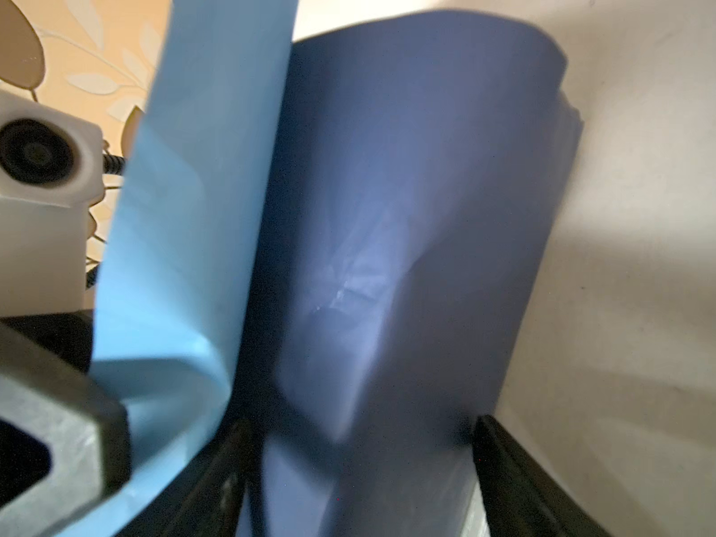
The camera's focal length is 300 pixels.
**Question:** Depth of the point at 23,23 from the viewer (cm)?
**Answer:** 48.3 cm

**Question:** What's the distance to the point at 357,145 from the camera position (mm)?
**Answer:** 69 mm

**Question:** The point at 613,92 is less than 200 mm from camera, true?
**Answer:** yep

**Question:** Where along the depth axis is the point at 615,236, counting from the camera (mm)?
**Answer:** 95 mm

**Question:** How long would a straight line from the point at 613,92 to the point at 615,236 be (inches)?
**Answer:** 1.9 in

